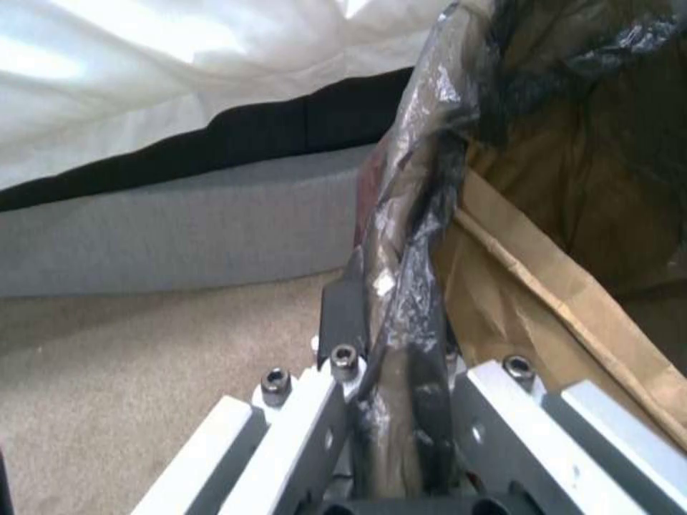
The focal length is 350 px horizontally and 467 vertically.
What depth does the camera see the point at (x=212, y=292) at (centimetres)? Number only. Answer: 62.1
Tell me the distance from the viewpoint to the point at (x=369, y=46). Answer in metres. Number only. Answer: 0.430
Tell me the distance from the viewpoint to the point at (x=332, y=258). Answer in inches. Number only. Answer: 25.6
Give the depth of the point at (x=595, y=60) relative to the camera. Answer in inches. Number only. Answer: 6.3
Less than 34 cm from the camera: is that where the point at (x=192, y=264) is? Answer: no
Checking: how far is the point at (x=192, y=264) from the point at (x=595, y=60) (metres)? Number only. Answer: 0.582
